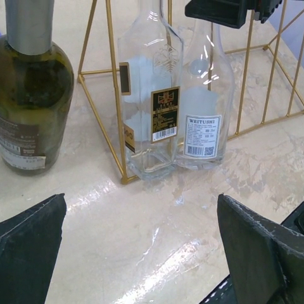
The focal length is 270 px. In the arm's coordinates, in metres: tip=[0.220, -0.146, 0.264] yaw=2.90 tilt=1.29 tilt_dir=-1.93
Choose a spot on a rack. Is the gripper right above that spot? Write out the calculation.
Rack: pixel (118, 108)
Where the gripper would land: (78, 246)
Gap right in the picture ≈ 0.019 m
Gap up in the picture ≈ 0.161 m
Picture right, in the arm's axes = (cos(yaw), sin(yaw)) = (cos(2.90), sin(2.90)) = (-0.971, 0.239)
Picture up, in the arm's axes = (-sin(yaw), cos(yaw)) = (-0.239, -0.971)
Move = gap right × picture right + gap up × picture up = 0.019 × (-0.971, 0.239) + 0.161 × (-0.239, -0.971) = (-0.057, -0.152) m
Target = tip + move = (0.220, -0.146) + (-0.057, -0.152) = (0.163, -0.298) m
Length of the move = √((-0.057)² + (-0.152)²) = 0.162 m
Lined up (within 0.02 m)? 0.162 ≥ 0.02, so no
